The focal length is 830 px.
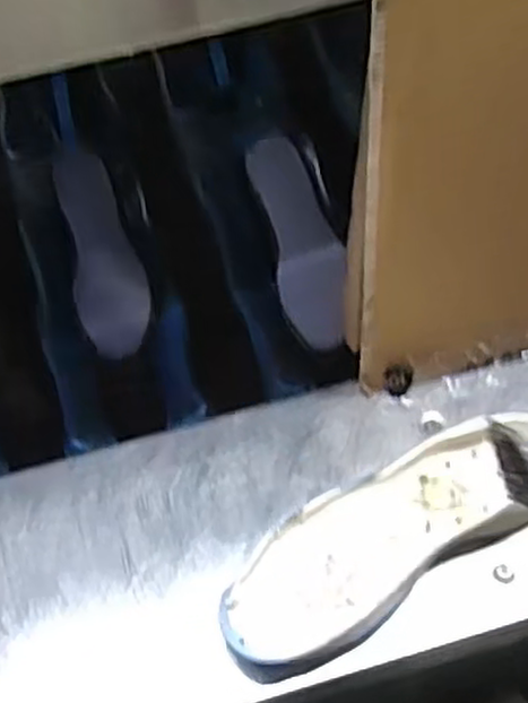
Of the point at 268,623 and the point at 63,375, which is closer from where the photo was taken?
the point at 268,623

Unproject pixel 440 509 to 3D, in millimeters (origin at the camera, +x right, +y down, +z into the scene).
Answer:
(132, 119, 615)

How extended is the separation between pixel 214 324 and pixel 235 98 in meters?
0.300

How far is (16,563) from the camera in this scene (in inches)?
24.21

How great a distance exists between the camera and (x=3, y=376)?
0.914 meters

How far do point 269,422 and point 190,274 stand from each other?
0.858 feet

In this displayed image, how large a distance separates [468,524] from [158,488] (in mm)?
240

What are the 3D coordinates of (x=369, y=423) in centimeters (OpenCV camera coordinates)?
(8.7, 6.1, 68.9)

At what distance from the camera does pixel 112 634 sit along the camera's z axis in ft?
1.911

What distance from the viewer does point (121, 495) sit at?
2.138ft

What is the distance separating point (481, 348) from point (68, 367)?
379 millimetres

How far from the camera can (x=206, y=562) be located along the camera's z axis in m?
0.612

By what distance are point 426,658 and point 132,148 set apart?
26.23 inches

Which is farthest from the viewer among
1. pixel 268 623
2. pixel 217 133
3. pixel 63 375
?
pixel 217 133

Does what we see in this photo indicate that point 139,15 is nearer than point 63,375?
No

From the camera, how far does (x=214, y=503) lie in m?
0.645

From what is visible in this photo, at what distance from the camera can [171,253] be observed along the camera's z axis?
0.905 meters

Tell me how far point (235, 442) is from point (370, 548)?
0.151 meters

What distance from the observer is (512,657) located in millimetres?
1173

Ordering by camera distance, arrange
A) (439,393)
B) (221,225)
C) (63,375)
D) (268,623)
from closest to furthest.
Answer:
(268,623) → (439,393) → (63,375) → (221,225)

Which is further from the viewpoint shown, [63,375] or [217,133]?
[217,133]

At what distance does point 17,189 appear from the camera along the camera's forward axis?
0.949 m

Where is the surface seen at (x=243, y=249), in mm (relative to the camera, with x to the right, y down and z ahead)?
(-21, -99, 873)
